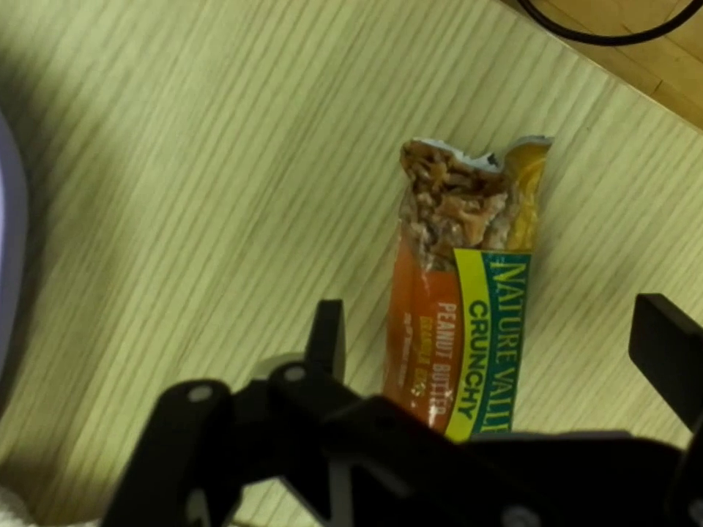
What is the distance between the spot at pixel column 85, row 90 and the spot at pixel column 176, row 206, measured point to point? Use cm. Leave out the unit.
4.6
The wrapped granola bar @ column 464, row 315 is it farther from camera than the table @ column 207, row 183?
No
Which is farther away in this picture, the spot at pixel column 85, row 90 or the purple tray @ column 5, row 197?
spot at pixel column 85, row 90
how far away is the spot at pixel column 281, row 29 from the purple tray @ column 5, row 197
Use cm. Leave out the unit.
9.3
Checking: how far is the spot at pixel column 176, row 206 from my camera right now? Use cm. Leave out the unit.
18.1
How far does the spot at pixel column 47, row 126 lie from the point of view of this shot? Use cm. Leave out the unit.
17.9
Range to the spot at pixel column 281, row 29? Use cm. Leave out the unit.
17.1
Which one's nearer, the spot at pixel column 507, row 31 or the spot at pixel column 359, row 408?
spot at pixel column 359, row 408
